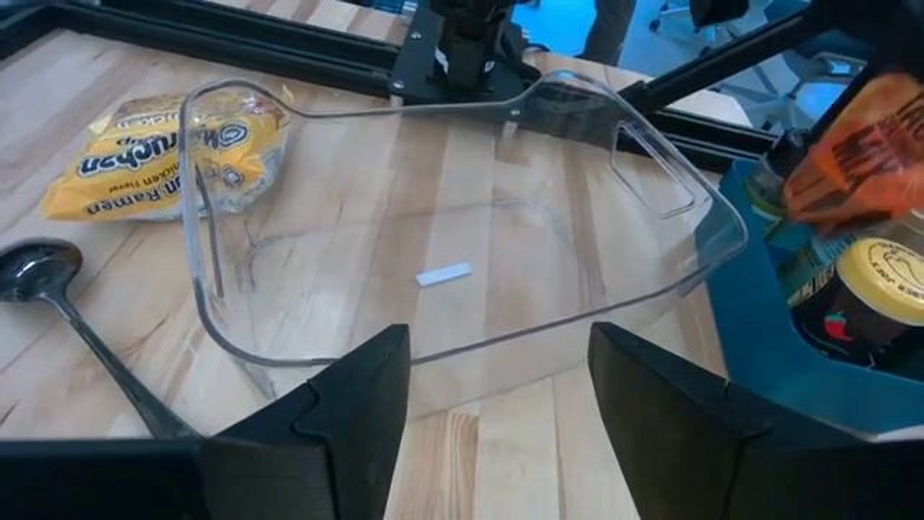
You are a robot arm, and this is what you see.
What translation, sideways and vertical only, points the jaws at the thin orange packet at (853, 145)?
Jog 0.208 m to the right and 0.030 m up.
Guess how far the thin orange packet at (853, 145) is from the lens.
It's roughly 0.260 m from the lens.
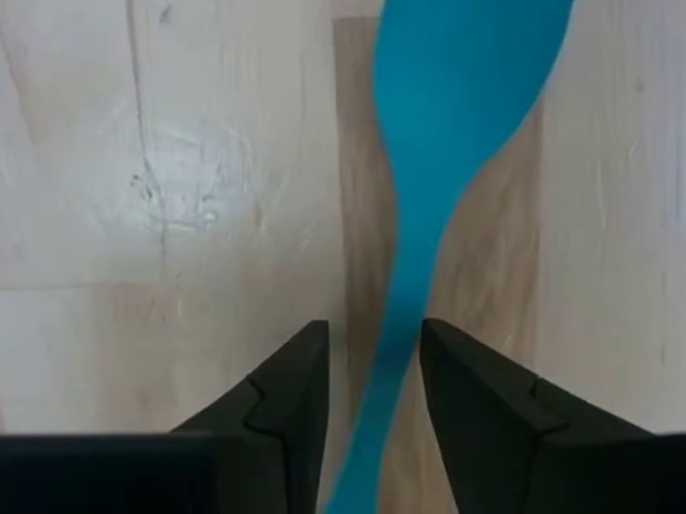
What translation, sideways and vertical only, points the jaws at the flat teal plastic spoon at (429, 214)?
Jog 0.010 m to the right and 0.029 m up.
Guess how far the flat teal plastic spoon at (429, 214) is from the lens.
It's roughly 0.105 m from the lens.
